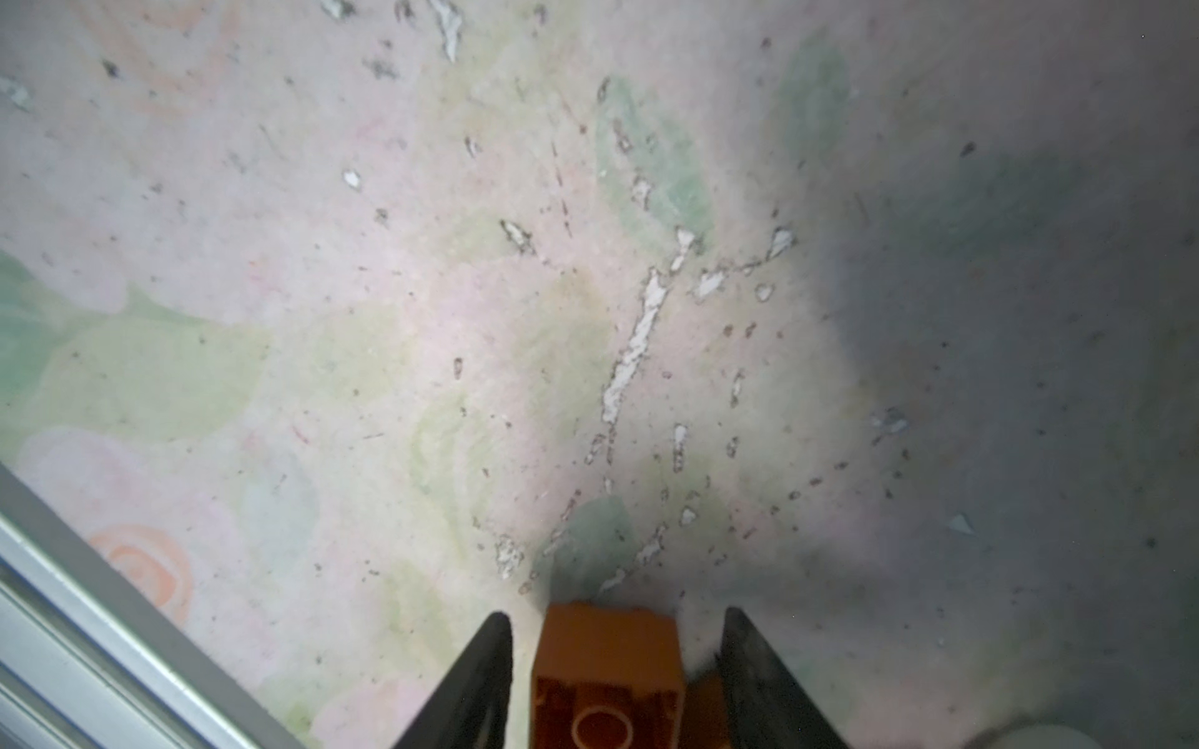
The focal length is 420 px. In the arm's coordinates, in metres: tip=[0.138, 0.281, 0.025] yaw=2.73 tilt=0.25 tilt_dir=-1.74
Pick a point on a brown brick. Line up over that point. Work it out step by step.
Brown brick: at (606, 662)
Where the gripper would land: (604, 633)
Gap right in the image ≈ 0.001 m
Gap up in the image ≈ -0.002 m
Image right, in the arm's axes = (cos(yaw), sin(yaw)) = (cos(2.73), sin(2.73)) = (-0.916, 0.400)
Image up, in the arm's axes = (-sin(yaw), cos(yaw)) = (-0.400, -0.916)
Move = gap right * image right + gap up * image up = 0.001 * (-0.916, 0.400) + (-0.002) * (-0.400, -0.916) = (0.000, 0.002) m
New position = tip + move = (0.138, 0.281) + (0.000, 0.002) = (0.138, 0.283) m
Length of the move = sqrt(0.000^2 + 0.002^2) = 0.002 m
Lined up before the move (within 0.02 m)? 0.002 < 0.02, so yes
